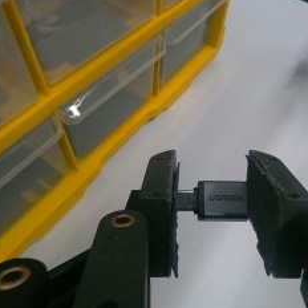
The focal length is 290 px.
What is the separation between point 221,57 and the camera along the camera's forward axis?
0.411 metres

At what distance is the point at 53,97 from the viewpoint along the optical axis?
194 millimetres

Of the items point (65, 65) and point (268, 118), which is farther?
point (268, 118)

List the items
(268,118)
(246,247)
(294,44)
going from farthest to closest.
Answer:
(294,44)
(268,118)
(246,247)

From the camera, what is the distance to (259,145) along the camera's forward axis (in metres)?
0.327

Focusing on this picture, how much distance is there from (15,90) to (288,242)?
163mm

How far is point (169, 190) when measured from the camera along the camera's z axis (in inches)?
3.18

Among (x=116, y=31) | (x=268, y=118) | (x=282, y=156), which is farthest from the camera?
(x=268, y=118)

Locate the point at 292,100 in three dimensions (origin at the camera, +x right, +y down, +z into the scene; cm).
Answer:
(18.6, -7.3, 36.9)

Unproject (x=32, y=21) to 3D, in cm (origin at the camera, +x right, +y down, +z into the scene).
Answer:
(-6.3, -6.9, 15.9)

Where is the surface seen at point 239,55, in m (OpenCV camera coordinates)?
(0.127, -0.147, 0.416)

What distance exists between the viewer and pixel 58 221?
0.272 m

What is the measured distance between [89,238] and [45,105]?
130 millimetres

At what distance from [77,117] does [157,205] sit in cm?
15.3

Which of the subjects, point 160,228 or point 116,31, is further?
point 116,31

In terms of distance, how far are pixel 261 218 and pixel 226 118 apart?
27.8 cm

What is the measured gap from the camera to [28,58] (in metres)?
0.169

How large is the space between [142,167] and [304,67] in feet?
0.963

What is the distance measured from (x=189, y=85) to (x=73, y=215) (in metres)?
0.208

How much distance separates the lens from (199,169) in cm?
30.7

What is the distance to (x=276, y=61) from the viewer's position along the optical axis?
411 millimetres

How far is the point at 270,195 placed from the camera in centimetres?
7.7

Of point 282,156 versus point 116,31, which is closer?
point 116,31
